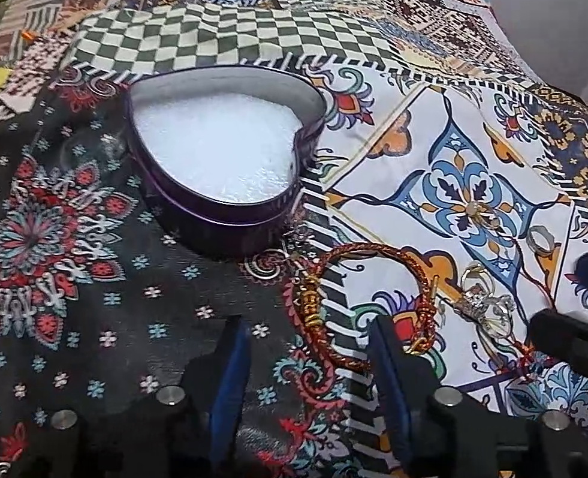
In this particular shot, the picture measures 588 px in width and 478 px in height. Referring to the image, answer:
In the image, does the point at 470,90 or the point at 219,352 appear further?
the point at 470,90

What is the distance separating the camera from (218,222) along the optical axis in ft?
0.449

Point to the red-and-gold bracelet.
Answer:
(358, 303)

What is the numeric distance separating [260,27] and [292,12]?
0.164 ft

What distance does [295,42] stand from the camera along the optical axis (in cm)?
22.8

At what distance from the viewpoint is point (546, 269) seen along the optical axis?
185 mm

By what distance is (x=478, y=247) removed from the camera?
182mm

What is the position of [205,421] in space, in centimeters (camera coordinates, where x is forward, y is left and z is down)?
(7.2, 2.0, 4.0)

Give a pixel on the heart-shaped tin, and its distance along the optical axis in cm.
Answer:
(223, 159), 15.5 cm

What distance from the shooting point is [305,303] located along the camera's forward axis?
14.5cm

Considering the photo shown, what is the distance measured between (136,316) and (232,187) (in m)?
0.062

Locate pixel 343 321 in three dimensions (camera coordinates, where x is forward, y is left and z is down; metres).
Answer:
(0.145, -0.020, 0.033)

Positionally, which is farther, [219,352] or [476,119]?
[476,119]

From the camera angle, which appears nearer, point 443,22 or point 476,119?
point 476,119

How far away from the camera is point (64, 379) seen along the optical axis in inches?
4.32

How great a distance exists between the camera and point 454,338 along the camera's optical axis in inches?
5.85

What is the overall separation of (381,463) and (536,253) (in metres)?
0.161

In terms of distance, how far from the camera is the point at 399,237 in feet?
0.574

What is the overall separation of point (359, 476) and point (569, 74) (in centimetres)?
241.1
